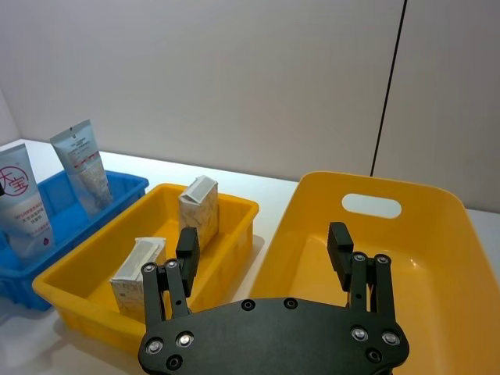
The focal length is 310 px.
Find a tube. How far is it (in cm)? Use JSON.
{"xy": [75, 144], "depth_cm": 45.2}
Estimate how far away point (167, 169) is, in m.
0.72
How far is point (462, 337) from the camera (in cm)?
31.0
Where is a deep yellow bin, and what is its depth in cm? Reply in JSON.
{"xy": [447, 296], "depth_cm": 35.9}
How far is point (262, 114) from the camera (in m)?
0.62
